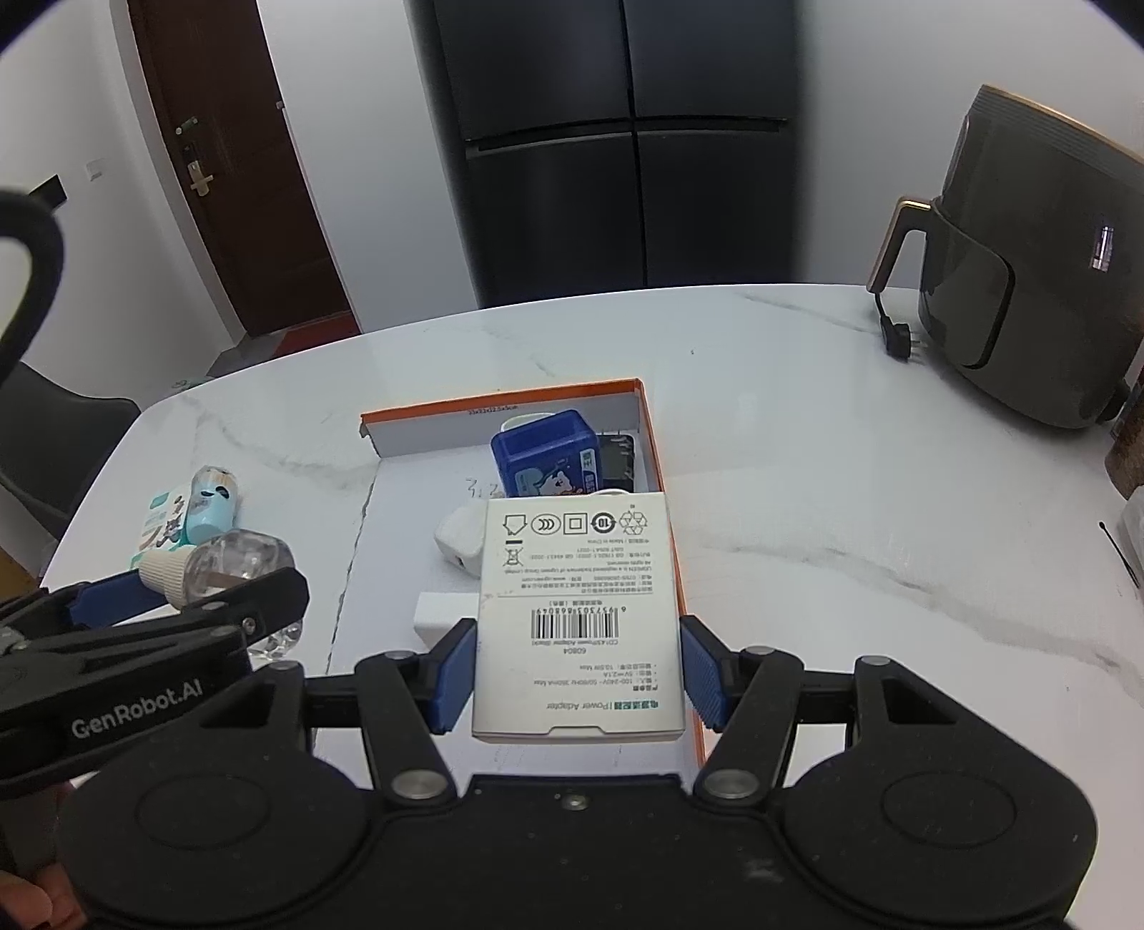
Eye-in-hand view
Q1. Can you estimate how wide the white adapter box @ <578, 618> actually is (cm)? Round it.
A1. Approximately 5 centimetres

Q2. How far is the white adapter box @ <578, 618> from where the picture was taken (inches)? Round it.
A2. Approximately 5 inches

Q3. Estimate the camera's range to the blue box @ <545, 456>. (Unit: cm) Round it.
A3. Approximately 30 centimetres

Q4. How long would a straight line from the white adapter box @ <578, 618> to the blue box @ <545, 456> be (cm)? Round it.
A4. Approximately 17 centimetres

